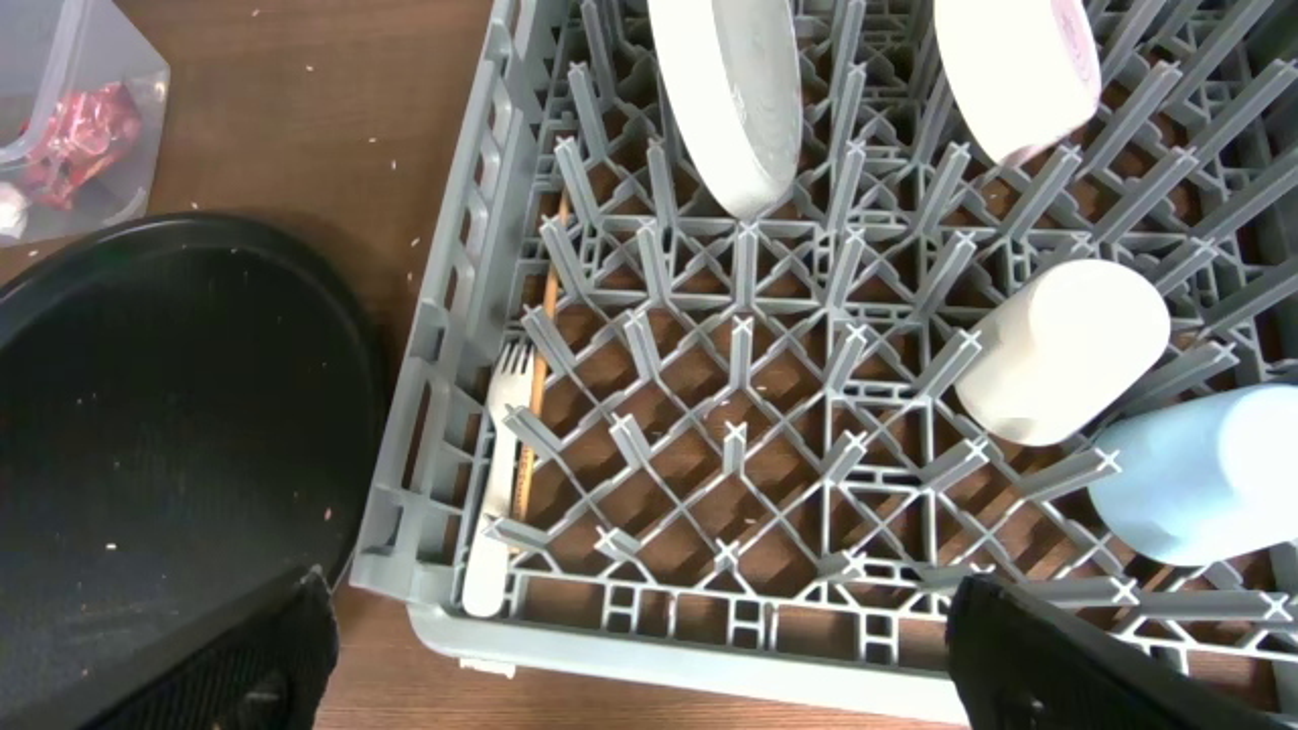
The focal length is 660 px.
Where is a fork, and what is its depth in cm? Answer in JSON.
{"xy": [512, 378], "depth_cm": 39.6}
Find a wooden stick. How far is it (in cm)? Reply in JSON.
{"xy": [552, 280], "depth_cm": 41.8}
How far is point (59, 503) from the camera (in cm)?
43.3
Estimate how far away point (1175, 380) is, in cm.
32.3
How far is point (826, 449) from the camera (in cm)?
36.9
